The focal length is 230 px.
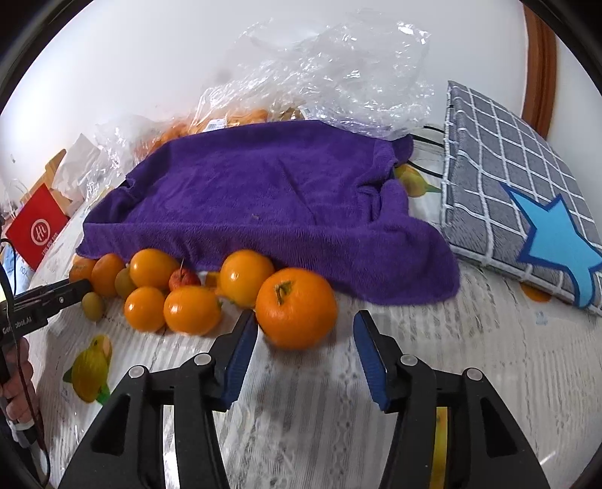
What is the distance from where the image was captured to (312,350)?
120 mm

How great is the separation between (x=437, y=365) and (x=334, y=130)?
0.254 meters

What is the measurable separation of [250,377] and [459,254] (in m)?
0.154

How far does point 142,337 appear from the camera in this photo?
0.130 meters

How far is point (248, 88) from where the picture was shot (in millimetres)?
329

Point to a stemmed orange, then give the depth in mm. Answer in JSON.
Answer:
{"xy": [297, 307], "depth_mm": 104}

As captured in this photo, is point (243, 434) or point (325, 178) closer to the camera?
point (243, 434)

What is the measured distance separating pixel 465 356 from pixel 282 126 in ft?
1.003

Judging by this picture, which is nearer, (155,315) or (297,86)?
(155,315)

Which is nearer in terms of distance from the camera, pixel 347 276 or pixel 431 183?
pixel 347 276

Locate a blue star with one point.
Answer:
(527, 196)

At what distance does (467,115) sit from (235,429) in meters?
0.373

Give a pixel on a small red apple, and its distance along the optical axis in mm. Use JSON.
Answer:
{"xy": [183, 279], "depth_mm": 139}

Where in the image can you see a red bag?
(36, 229)

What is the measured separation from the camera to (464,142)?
0.180 m

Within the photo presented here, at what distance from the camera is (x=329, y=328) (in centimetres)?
11.0

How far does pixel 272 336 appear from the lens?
0.354 feet

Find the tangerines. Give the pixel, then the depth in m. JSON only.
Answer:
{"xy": [192, 308], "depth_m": 0.117}

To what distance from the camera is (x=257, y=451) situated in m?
0.083

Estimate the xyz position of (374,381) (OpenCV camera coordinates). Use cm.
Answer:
(2.7, 4.9, 7.8)

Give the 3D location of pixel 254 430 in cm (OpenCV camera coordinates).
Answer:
(-2.6, 8.9, 9.2)

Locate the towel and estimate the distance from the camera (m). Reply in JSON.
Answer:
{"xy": [263, 203], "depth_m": 0.202}

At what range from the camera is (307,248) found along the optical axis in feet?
0.426
